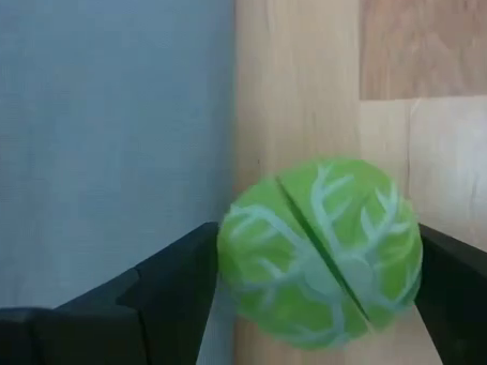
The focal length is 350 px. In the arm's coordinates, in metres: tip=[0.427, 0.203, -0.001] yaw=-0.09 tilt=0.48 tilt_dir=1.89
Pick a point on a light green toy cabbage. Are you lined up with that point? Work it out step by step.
Light green toy cabbage: at (321, 246)
Where the gripper would land: (309, 233)
Offset right in the image ≈ 0.006 m
Offset up in the image ≈ 0.000 m
Image right, in the arm's axes = (cos(yaw), sin(yaw)) = (cos(-0.09), sin(-0.09)) = (0.996, -0.090)
Image up, in the arm's axes = (-sin(yaw), cos(yaw)) = (0.090, 0.996)
Move = offset right × image right + offset up × image up = 0.006 × (0.996, -0.090) + 0.000 × (0.090, 0.996) = (0.006, -0.001) m
New position = tip + move = (0.427, 0.203) + (0.006, -0.001) = (0.433, 0.202) m
Distance to move = √(0.006² + (-0.001)²) = 0.006 m
Lined up (within 0.02 m)? 0.006 < 0.02, so yes
